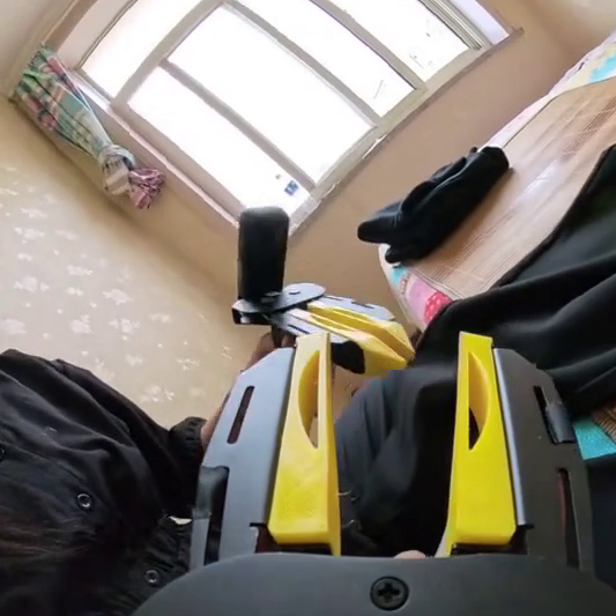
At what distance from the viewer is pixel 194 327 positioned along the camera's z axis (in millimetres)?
1455

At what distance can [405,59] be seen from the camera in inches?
60.25

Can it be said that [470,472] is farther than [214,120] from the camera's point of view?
No

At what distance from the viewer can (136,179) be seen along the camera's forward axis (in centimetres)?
154.5

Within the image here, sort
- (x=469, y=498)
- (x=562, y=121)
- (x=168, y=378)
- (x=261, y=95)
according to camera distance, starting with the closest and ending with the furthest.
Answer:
(x=469, y=498), (x=562, y=121), (x=168, y=378), (x=261, y=95)

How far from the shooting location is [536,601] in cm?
2.9

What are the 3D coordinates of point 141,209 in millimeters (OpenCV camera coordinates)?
(-913, -533, 1661)

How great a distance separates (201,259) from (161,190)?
17.22 inches

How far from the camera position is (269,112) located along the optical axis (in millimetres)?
1666

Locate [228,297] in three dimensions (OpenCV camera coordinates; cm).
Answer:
(-45.3, -6.3, 185.0)

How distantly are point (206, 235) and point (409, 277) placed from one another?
4.313 feet

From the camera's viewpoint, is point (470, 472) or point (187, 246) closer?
point (470, 472)

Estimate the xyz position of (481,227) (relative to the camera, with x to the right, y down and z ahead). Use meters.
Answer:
(0.345, -0.176, 0.594)

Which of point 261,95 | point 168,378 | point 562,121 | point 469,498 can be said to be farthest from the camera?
point 261,95

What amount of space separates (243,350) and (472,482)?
1.602m

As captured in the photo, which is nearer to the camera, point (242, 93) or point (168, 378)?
point (168, 378)

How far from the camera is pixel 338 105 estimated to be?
1624 millimetres

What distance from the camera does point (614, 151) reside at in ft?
0.915

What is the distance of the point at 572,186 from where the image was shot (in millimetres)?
400

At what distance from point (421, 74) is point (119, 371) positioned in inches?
79.83

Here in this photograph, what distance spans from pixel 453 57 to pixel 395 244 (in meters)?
1.642

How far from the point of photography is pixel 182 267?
170.9 cm

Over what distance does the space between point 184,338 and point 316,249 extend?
2.502 ft
